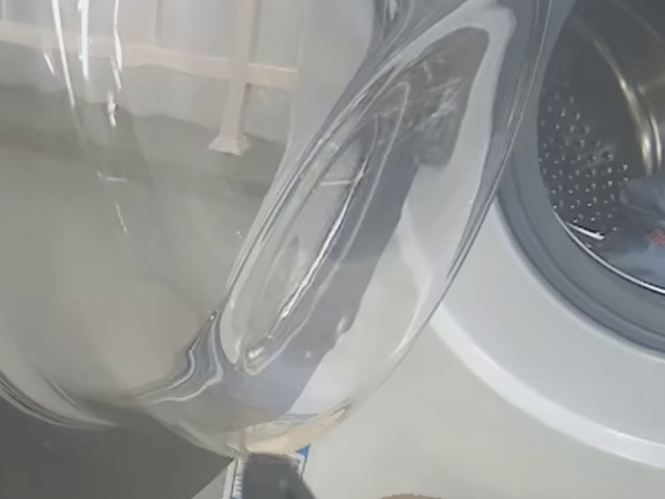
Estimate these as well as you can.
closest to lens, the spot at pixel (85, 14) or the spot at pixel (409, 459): the spot at pixel (85, 14)
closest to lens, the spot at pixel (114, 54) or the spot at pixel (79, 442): the spot at pixel (114, 54)
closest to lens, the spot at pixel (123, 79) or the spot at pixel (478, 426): the spot at pixel (123, 79)
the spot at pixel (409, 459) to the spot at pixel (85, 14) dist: 20 inches
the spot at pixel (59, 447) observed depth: 12 inches
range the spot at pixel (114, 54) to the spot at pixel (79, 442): 7 inches
